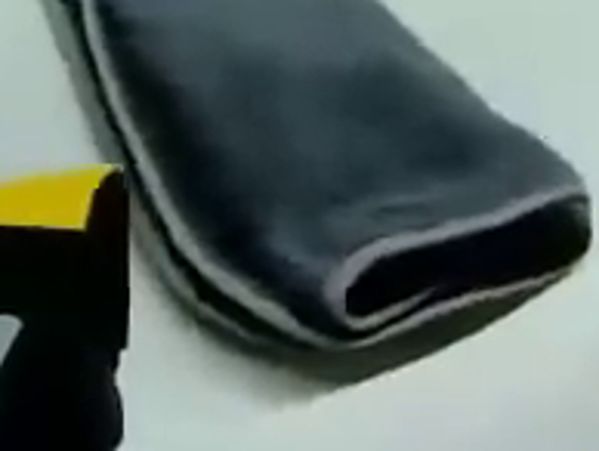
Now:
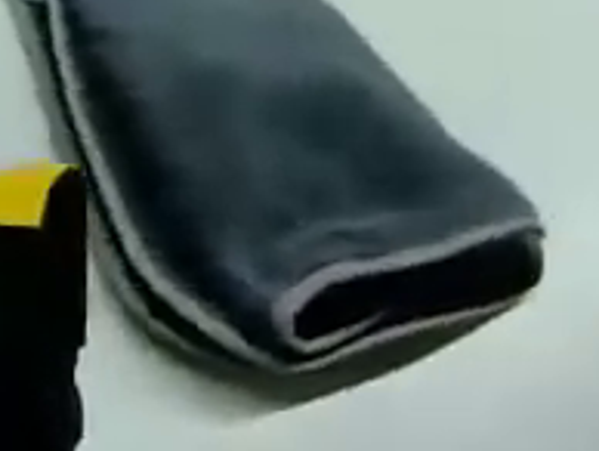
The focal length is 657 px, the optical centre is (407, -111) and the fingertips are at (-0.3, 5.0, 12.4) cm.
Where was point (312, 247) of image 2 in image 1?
[360, 222]
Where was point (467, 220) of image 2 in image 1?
[515, 190]
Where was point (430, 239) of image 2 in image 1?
[479, 210]
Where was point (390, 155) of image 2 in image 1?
[435, 130]
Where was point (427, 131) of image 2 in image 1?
[470, 106]
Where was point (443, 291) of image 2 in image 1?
[494, 262]
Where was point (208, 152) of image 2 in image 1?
[251, 135]
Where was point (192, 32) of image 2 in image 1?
[231, 21]
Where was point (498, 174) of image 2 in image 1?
[542, 145]
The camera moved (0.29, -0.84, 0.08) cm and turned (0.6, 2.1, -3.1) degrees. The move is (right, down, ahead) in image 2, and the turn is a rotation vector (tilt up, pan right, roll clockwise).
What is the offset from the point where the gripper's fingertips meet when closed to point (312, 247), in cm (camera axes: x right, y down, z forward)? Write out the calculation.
Same point in image 1: (360, 222)
Lens distortion: too large to triangulate
Depth ≈ 19.2 cm
Right of the camera ≈ -3.1 cm
Down from the camera ≈ 11.8 cm
Offset = (right, down, depth) - fingertips = (-3.1, 11.8, 19.2) - (-0.3, 5.0, 12.4) = (-2.8, 6.8, 6.8) cm
Between the fingers? no
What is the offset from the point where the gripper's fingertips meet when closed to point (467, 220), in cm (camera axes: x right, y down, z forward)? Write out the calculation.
Same point in image 1: (515, 190)
Lens distortion: too large to triangulate
Depth ≈ 22.7 cm
Right of the camera ≈ 2.3 cm
Down from the camera ≈ 12.6 cm
Offset = (right, down, depth) - fingertips = (2.3, 12.6, 22.7) - (-0.3, 5.0, 12.4) = (2.6, 7.6, 10.3) cm
Between the fingers? no
